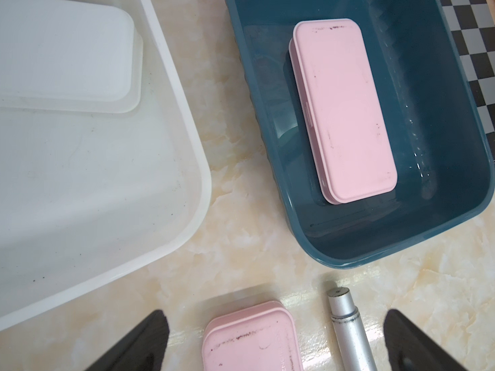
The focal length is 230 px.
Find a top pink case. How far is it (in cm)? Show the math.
Pixel: (337, 89)
Edge pixels: (320, 20), (363, 198)
Apparent size = √((363 - 320)² + (198 - 20)²) = 183 px
Physical size ≈ 19.3 cm
Distance = focal length · physical size / apparent size = 230 · 19.3 / 183 = 24.3 cm
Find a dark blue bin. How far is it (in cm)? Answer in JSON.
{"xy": [442, 193], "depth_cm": 28.8}
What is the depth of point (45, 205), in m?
0.207
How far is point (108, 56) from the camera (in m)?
0.204
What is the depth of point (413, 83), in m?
0.303
